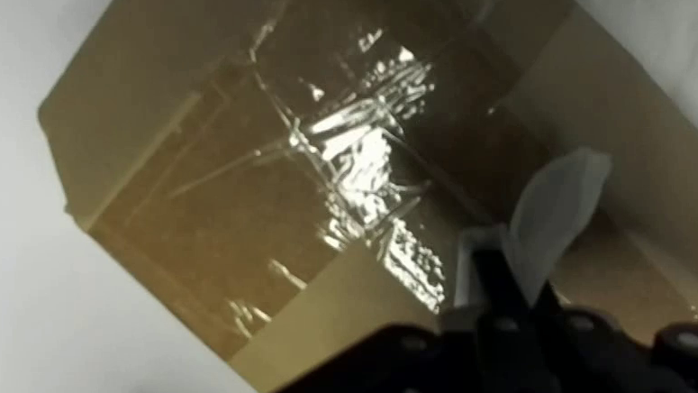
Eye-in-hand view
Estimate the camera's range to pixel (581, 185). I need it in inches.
5.9
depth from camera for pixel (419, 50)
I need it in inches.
6.7
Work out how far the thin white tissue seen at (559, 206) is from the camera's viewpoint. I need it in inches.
6.0
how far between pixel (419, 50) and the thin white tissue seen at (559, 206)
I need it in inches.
2.1
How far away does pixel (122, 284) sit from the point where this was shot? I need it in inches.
9.9
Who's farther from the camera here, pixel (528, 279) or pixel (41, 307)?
pixel (41, 307)
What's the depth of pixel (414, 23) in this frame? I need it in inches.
6.7
